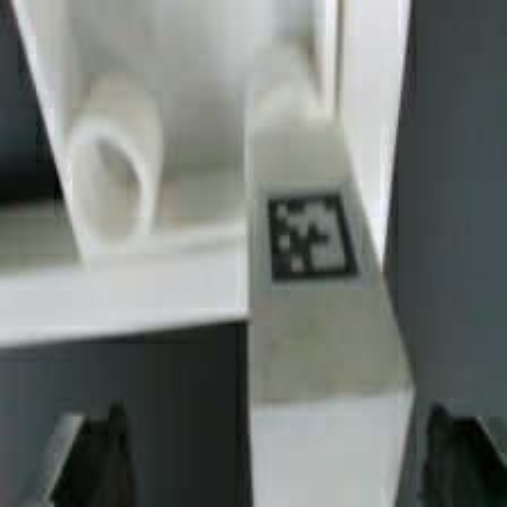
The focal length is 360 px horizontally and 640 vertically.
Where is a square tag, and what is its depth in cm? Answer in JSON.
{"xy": [306, 234], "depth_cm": 9.1}
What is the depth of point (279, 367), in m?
0.07
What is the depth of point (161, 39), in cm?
14.4
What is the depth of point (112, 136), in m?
0.13
